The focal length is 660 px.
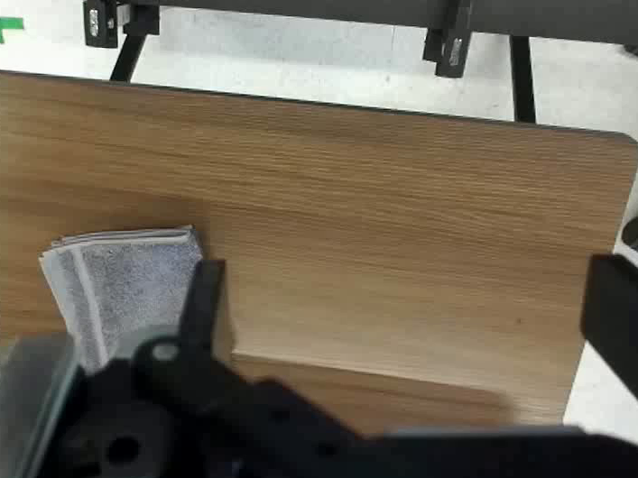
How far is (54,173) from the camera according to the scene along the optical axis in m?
0.648

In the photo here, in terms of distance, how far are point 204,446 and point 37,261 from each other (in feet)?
2.161

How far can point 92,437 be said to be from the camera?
0.109 metres

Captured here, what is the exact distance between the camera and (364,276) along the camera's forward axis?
656 mm

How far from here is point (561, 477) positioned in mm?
89

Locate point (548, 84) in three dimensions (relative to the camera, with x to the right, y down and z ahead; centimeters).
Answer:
(43.0, -29.2, 124.8)

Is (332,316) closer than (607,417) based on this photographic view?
Yes

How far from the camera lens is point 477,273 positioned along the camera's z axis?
0.640 metres

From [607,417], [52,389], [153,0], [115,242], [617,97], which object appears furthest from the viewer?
[607,417]

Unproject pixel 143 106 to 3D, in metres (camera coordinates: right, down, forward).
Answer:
(-0.165, -0.124, 0.611)

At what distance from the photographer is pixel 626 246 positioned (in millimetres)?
1320

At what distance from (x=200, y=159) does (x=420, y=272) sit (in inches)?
9.40

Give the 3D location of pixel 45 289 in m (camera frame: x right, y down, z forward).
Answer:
(-0.294, 0.055, 0.706)

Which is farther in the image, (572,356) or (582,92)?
(582,92)

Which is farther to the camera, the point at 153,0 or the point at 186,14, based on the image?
the point at 186,14

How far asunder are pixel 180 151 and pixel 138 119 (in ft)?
0.159

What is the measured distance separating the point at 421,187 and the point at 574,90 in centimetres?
77.7

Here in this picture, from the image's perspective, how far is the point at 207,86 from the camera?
1318 millimetres

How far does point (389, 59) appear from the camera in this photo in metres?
1.259

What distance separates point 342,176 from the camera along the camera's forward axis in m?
0.616

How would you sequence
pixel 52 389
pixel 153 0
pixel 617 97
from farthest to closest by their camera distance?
pixel 617 97 → pixel 153 0 → pixel 52 389

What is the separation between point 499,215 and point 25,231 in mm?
475

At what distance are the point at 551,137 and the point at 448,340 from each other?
8.81 inches
